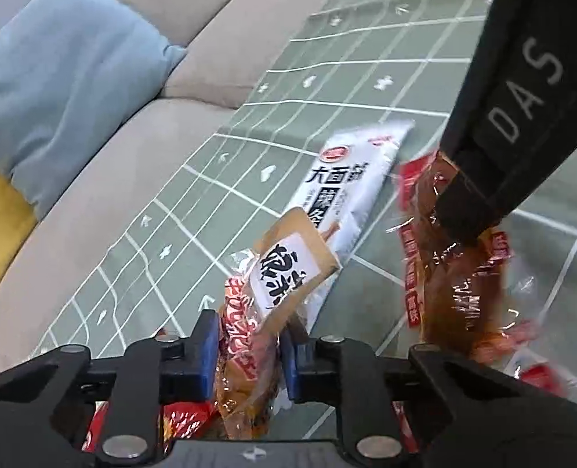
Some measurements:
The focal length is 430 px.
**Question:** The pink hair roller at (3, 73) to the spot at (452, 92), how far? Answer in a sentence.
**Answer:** I don't see a pink hair roller.

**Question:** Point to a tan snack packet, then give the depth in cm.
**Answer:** (286, 271), 14.0 cm

